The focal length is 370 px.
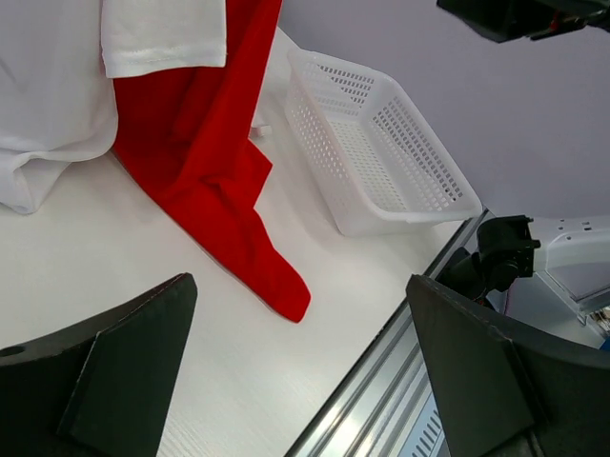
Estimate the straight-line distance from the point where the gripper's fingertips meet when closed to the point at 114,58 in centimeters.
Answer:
21.5

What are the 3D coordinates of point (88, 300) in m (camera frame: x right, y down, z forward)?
(-0.204, 0.064, 0.343)

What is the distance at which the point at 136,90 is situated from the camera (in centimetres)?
40.4

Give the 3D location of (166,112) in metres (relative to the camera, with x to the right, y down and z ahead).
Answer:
(-0.163, -0.139, 0.429)

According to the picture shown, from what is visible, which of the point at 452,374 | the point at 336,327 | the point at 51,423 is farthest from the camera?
the point at 336,327

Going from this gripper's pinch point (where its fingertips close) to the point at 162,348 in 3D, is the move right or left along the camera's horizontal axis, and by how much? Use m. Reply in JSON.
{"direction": "left", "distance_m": 0.042}

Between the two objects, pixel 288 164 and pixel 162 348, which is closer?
pixel 162 348

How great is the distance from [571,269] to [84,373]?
36.55 inches

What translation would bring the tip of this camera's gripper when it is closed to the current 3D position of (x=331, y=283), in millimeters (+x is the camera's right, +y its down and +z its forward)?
(35, 50, 351)

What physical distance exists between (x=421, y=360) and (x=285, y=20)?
0.87 metres

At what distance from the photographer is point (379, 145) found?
752mm

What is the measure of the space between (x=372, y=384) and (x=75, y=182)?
0.41 m

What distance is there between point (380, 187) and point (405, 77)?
0.31 m

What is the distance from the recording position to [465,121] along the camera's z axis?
0.79 metres

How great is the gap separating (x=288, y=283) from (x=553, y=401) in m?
0.40

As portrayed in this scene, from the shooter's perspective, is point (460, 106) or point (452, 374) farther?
point (460, 106)

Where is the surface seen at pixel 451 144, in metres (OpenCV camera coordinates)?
(0.324, -0.197, 0.828)

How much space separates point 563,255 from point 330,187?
328 mm

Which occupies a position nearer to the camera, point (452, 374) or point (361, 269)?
point (452, 374)

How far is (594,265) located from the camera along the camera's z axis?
74.7cm

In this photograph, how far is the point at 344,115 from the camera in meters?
0.75

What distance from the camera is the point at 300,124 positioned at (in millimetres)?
609

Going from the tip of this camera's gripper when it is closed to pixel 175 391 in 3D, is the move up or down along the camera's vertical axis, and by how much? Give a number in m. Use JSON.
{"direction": "down", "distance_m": 0.127}

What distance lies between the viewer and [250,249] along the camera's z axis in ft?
1.47

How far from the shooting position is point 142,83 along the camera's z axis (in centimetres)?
39.6

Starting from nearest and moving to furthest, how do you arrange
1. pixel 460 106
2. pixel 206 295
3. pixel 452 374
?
pixel 452 374 → pixel 206 295 → pixel 460 106

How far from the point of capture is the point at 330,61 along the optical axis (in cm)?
64.8
